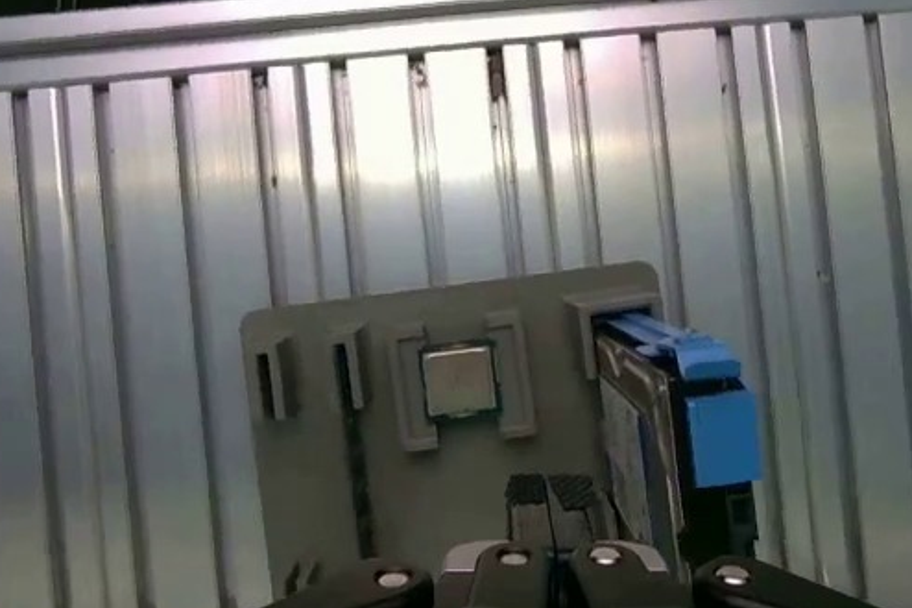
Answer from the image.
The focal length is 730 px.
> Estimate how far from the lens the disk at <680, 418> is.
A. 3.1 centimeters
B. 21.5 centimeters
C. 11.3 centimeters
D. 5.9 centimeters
B
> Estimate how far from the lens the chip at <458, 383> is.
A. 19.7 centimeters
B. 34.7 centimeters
B
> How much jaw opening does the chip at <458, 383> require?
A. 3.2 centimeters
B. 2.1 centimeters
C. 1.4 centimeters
A
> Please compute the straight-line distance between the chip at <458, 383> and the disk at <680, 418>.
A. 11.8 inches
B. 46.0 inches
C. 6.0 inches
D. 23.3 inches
C
